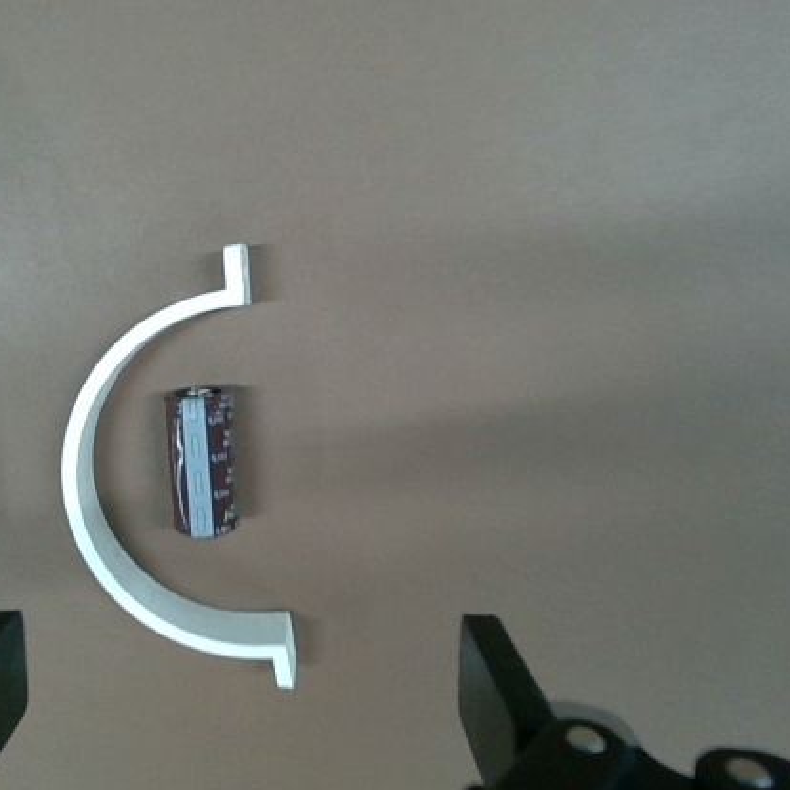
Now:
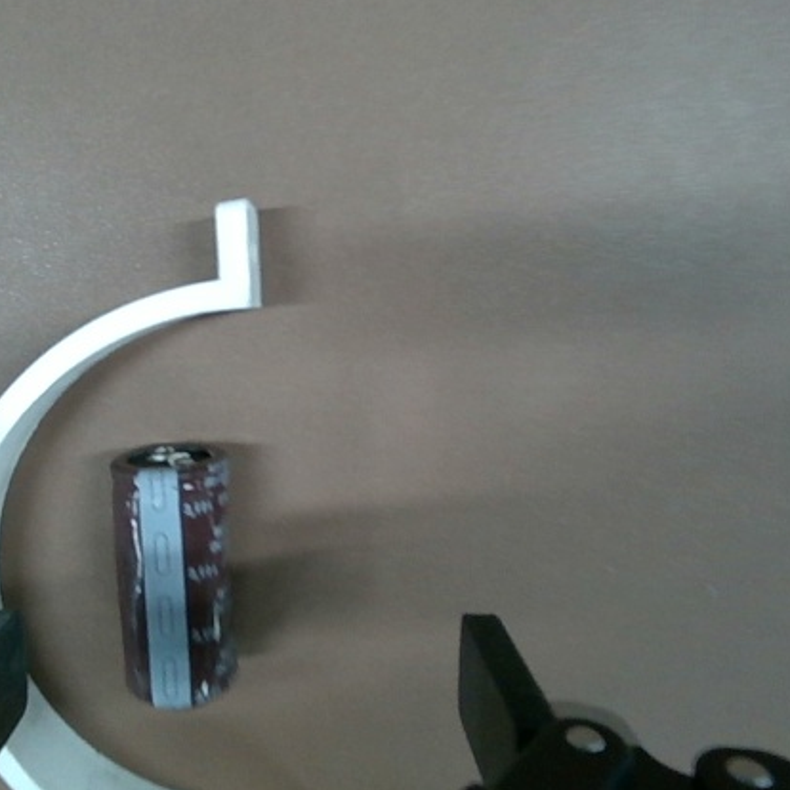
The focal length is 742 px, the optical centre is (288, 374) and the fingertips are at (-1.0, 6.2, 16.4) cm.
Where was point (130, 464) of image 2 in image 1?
[176, 396]
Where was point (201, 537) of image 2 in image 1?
[218, 436]
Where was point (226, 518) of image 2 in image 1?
[232, 426]
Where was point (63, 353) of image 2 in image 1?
[133, 337]
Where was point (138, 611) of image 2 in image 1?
[181, 481]
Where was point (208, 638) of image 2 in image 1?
[223, 496]
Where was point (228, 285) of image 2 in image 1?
[231, 292]
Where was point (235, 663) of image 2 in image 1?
[239, 515]
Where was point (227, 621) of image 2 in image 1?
[234, 486]
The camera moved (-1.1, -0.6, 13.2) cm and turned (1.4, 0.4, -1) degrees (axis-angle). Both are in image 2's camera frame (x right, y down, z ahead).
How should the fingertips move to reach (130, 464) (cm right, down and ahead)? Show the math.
Match in image 1: (176, 396)
Lens distortion: small
Corrected for the turn = (176, 396) rotated by (-1.4, -0.4, 1) degrees = (170, 412)
Shift in y = 412 − 464 = -52 px
Pixels from centre = 412 − 374 = 38 px
Depth = (focal length × move down − pixels from centre × move ahead) ÷ shift = (742 × (-0.6) − 38 × 13.2) ÷ (-52) = (-445.2 − 501.6) ÷ (-52) = -946.8 ÷ (-52) = 18.2 cm
Right of the camera = (x − centre x) × depth ÷ focal length = (130 − 288) × 18.2 ÷ 742 = -3.9 cm
Down from the camera = (y − centre y) × depth ÷ focal length = (464 − 374) × 18.2 ÷ 742 = 2.2 cm
Offset = (right, down, depth) − fingertips = (-3.9, 2.2, 18.2) − (-1.0, 6.2, 16.4) = (-2.9, -4.0, 1.8) cm
If I closed now, would that point be between the fingertips? no
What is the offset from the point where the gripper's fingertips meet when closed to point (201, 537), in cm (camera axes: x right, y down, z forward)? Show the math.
Match in image 1: (218, 436)
Lens distortion: small
Corrected for the turn = (218, 436) rotated by (-1.4, -0.4, 1) degrees = (211, 453)
Shift in y = 453 − 537 = -84 px
Pixels from centre = 453 − 374 = 79 px
Depth = (focal length × move down − pixels from centre × move ahead) ÷ shift = (742 × (-0.6) − 79 × 13.2) ÷ (-84) = (-445.2 − 1042.8) ÷ (-84) = -1488 ÷ (-84) = 17.7 cm
Right of the camera = (x − centre x) × depth ÷ focal length = (201 − 288) × 17.7 ÷ 742 = -2.1 cm
Down from the camera = (y − centre y) × depth ÷ focal length = (537 − 374) × 17.7 ÷ 742 = 3.9 cm
Offset = (right, down, depth) − fingertips = (-2.1, 3.9, 17.7) − (-1.0, 6.2, 16.4) = (-1.1, -2.3, 1.3) cm
If I closed now, would that point be between the fingertips? no
